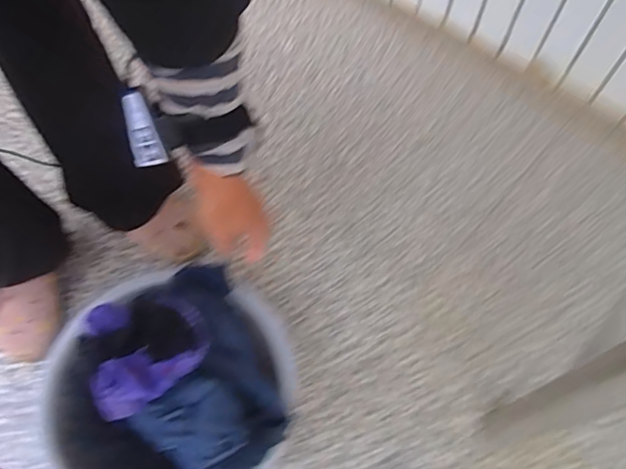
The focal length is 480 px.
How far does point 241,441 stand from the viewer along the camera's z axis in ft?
1.602

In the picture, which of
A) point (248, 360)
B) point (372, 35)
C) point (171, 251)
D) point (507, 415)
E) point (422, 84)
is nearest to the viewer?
point (248, 360)

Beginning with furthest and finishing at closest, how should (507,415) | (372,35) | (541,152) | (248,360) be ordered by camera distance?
1. (372,35)
2. (541,152)
3. (507,415)
4. (248,360)

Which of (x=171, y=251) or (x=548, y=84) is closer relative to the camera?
(x=171, y=251)

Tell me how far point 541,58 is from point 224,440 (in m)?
0.906

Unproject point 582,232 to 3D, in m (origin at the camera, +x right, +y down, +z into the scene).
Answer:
(0.466, -0.003, 0.848)

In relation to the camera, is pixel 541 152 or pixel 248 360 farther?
pixel 541 152

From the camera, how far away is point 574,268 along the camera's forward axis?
32.10 inches

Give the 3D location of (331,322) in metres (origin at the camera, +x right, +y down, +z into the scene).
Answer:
(0.029, 0.138, 0.751)

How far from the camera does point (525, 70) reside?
0.991 meters

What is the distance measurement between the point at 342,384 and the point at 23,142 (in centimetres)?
77.6

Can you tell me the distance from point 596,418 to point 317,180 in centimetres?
57.0

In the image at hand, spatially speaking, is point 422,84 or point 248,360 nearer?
point 248,360

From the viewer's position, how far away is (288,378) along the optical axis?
587 mm

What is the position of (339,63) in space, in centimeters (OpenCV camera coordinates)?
(5.7, -38.3, 107.9)

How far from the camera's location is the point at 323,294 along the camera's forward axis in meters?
0.776

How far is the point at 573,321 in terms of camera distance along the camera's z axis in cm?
76.7

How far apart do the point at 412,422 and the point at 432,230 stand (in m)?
0.321

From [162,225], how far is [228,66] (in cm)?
44.1

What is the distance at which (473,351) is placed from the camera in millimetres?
736

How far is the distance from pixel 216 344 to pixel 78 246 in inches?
14.63

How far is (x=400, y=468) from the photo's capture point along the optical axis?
0.654 m

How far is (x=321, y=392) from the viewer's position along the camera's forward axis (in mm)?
700
